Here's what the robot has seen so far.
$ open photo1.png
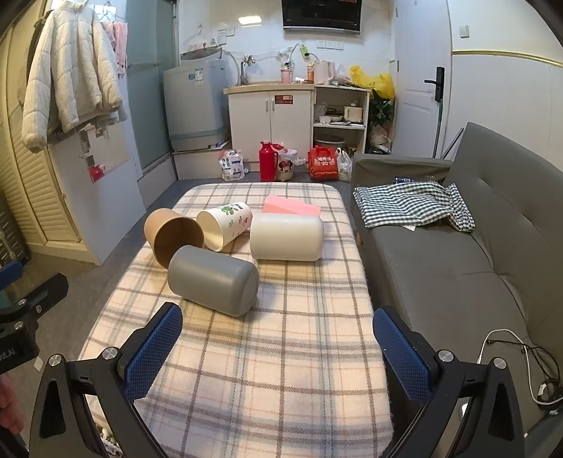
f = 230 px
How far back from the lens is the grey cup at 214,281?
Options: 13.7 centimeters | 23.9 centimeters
23.9 centimeters

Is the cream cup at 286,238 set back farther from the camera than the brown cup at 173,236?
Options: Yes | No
No

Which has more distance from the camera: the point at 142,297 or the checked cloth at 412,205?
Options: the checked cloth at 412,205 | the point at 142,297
the checked cloth at 412,205

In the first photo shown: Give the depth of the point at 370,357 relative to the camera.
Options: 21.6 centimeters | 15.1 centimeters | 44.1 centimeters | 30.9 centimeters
21.6 centimeters

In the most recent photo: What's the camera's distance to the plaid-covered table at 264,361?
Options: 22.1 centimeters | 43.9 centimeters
22.1 centimeters

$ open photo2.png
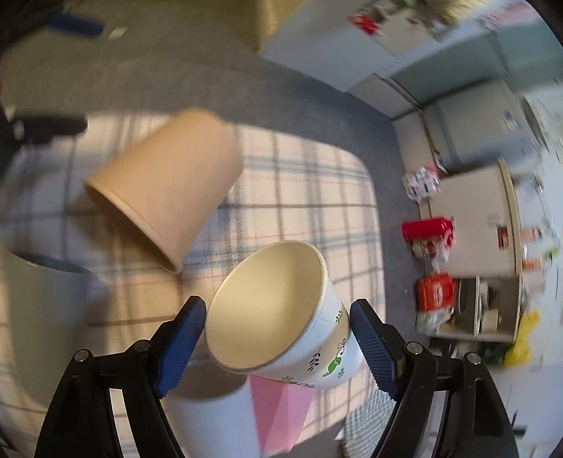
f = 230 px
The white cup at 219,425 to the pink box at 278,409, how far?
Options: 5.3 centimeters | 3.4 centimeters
5.3 centimeters

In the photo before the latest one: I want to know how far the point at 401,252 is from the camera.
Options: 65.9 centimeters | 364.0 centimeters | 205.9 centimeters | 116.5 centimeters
65.9 centimeters

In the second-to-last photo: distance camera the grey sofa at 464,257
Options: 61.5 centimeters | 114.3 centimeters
61.5 centimeters

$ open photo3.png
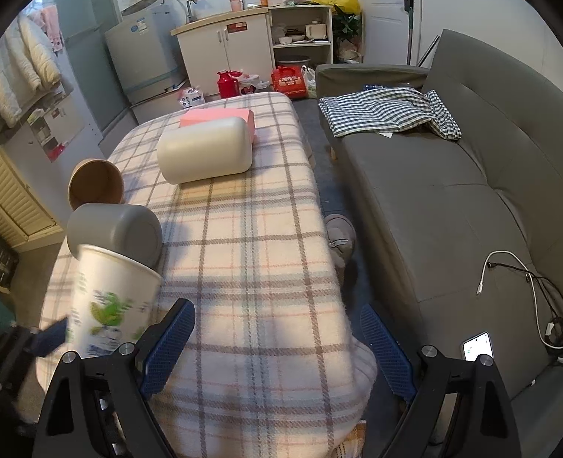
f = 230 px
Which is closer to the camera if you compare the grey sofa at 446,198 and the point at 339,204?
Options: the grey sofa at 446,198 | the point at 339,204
the grey sofa at 446,198

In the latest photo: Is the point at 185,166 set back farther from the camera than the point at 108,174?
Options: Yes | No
No

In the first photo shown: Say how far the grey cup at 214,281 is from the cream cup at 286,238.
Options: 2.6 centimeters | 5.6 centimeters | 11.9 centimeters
11.9 centimeters

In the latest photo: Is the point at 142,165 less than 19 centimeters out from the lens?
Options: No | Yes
No

